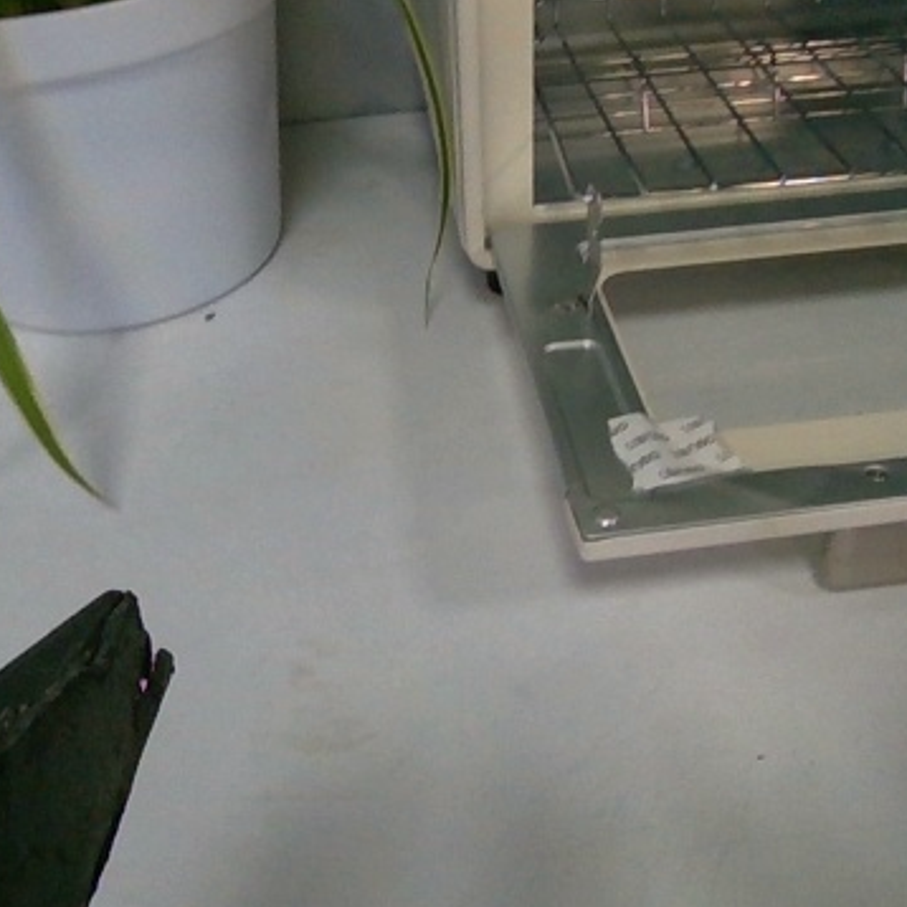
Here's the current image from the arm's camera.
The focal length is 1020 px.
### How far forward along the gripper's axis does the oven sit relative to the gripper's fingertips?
The oven: 32.4 cm.

